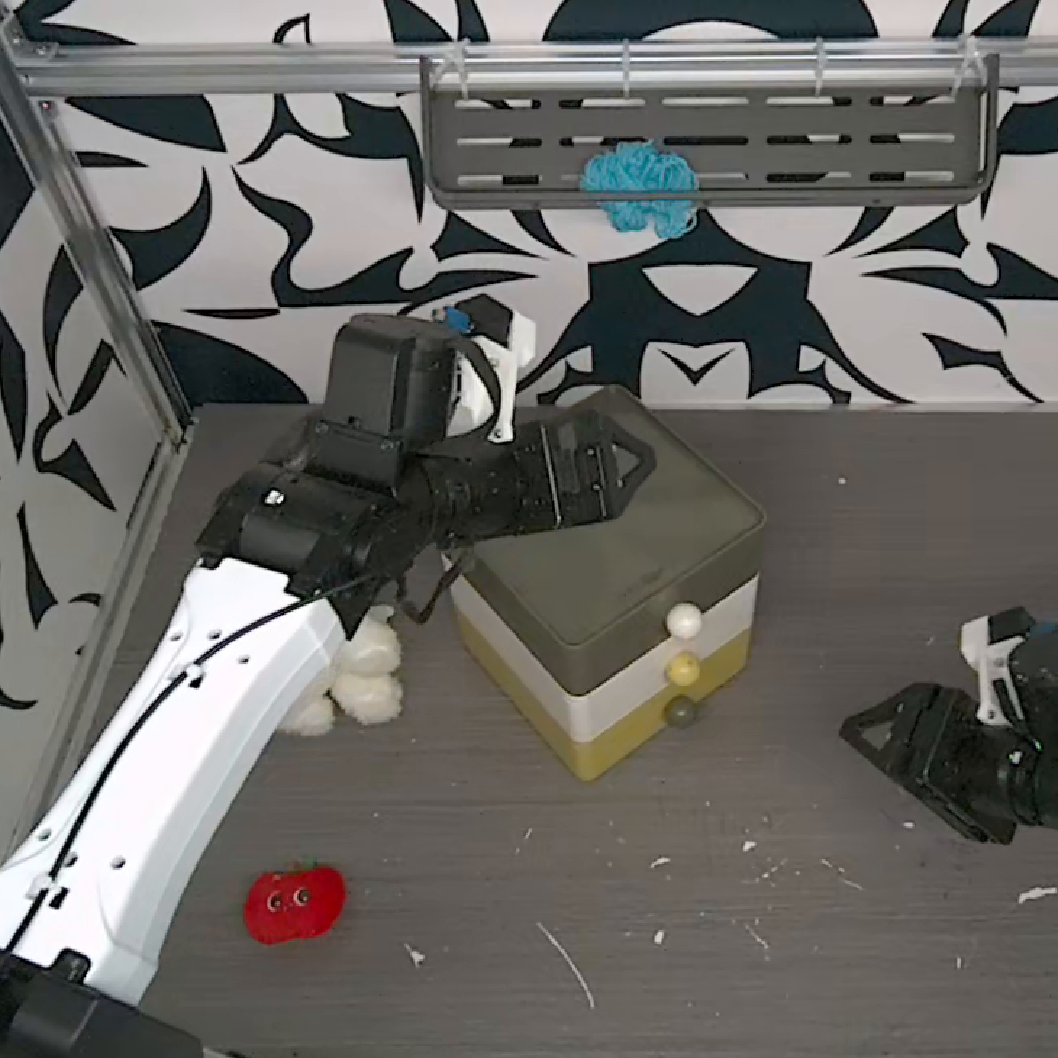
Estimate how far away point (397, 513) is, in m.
0.54
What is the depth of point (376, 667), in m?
0.91
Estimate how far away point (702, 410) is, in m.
1.25
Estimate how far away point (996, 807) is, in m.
0.67
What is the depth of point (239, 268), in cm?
112.5
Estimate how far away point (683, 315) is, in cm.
117.8
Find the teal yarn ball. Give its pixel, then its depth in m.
(641, 186), 0.931 m
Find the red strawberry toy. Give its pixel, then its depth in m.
(297, 900), 0.847 m
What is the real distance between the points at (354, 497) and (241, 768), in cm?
13.3
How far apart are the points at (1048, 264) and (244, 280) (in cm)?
83.2
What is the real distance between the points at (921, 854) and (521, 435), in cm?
51.7
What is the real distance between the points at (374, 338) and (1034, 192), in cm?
76.8
